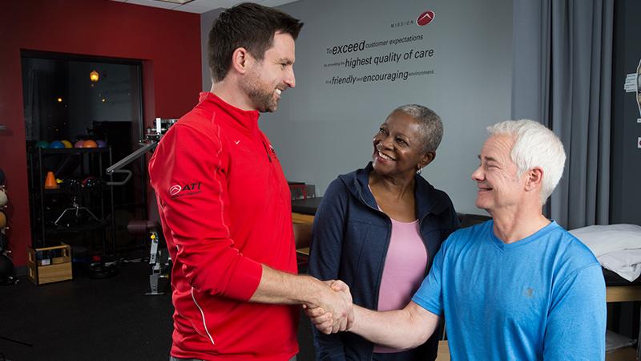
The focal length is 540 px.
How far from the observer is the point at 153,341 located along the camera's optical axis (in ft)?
12.3

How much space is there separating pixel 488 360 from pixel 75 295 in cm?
434

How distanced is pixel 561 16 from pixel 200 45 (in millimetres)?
4683

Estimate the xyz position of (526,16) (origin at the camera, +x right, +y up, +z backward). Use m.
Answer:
(1.26, 1.00, -3.29)

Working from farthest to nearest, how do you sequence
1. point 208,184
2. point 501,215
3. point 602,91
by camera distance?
point 602,91 → point 501,215 → point 208,184

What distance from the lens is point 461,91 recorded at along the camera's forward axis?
4.25m

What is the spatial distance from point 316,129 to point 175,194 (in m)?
4.47

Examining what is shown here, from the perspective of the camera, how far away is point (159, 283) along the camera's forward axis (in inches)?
193

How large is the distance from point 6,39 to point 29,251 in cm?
211

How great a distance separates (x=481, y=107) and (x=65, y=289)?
13.3 ft

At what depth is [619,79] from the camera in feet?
10.2

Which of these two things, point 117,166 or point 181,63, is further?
point 181,63

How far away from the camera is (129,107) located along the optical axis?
6492mm

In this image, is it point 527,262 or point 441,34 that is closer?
point 527,262

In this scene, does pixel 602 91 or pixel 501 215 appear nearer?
pixel 501 215

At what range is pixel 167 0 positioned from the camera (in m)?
5.97

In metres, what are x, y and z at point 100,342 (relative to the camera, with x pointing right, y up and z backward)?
(-1.53, -1.12, -3.74)

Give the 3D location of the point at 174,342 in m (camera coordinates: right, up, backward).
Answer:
(-0.39, -0.44, -1.45)

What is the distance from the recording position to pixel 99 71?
20.4 ft

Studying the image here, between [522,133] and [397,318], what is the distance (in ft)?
2.13

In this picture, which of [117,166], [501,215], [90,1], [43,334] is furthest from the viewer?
[90,1]

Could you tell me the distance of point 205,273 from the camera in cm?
121

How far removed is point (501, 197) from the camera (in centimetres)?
143
